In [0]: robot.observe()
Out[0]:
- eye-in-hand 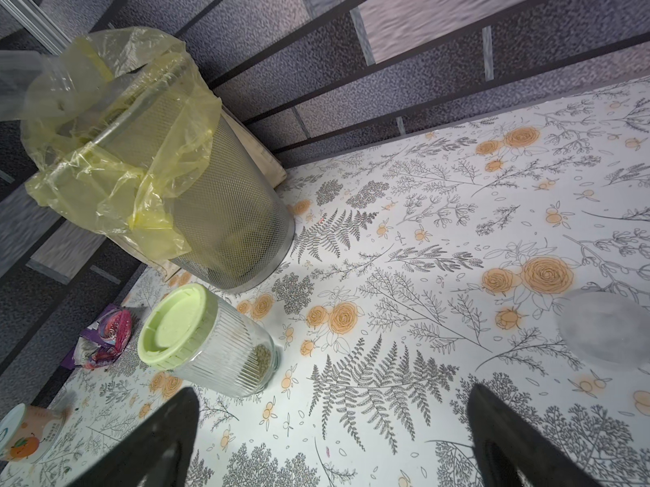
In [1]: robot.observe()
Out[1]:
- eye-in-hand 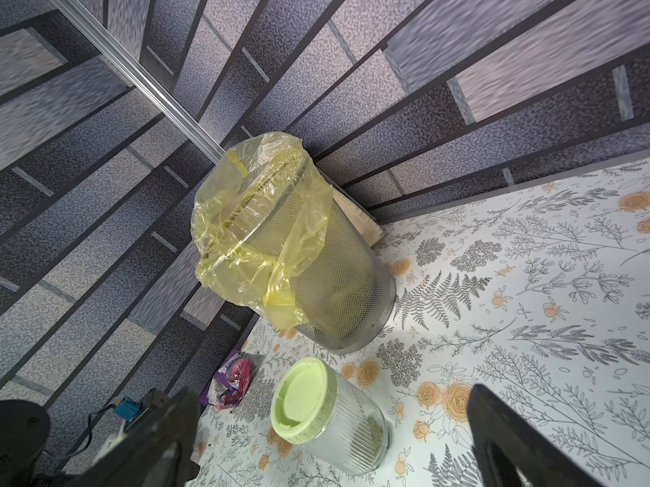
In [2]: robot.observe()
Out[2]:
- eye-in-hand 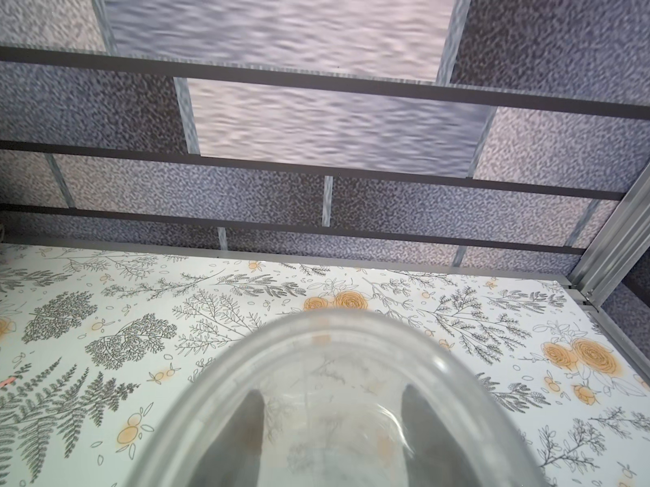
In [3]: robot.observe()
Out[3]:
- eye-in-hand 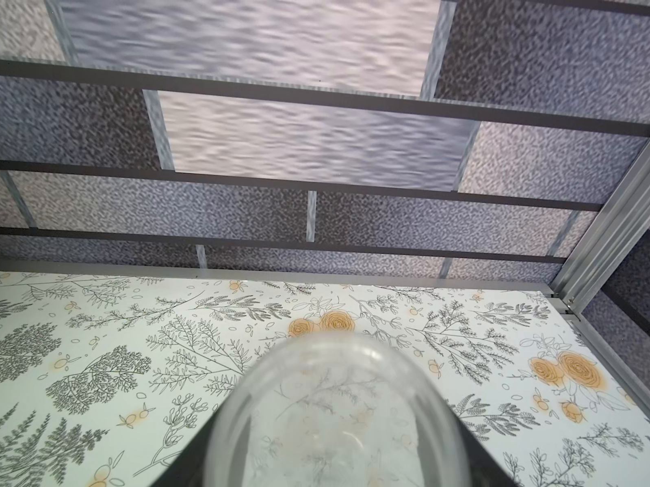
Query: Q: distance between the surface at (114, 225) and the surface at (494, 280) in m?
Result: ~0.557 m
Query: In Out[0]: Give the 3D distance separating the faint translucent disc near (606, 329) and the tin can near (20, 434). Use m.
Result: ~0.792 m
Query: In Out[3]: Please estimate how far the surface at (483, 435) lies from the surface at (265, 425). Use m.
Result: ~0.256 m
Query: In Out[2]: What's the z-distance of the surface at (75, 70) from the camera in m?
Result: ~0.305 m
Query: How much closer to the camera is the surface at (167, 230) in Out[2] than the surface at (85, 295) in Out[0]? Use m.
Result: 0.234 m
